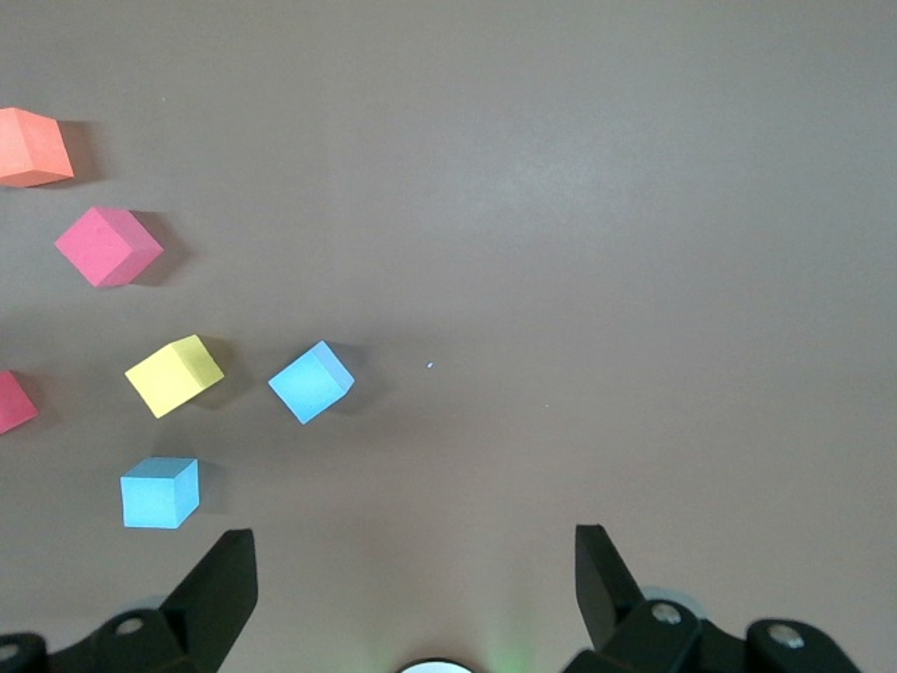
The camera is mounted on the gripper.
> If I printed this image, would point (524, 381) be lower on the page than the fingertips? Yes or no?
No.
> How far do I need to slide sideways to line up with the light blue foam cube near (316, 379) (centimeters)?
13.0 centimeters to the left.
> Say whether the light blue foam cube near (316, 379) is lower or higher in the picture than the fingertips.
Higher.
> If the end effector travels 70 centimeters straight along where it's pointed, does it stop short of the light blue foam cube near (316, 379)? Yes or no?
No.
